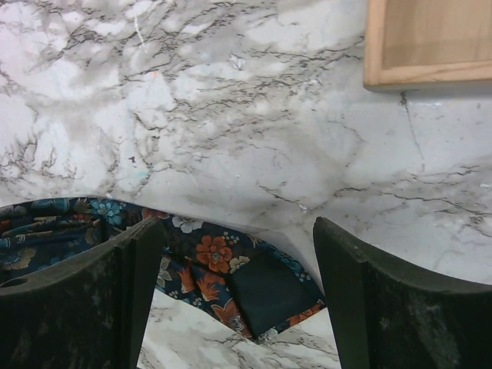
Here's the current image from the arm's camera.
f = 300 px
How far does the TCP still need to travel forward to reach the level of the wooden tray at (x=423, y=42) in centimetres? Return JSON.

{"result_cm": 6.3}

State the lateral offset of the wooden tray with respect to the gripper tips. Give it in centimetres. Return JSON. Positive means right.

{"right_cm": 9.0}

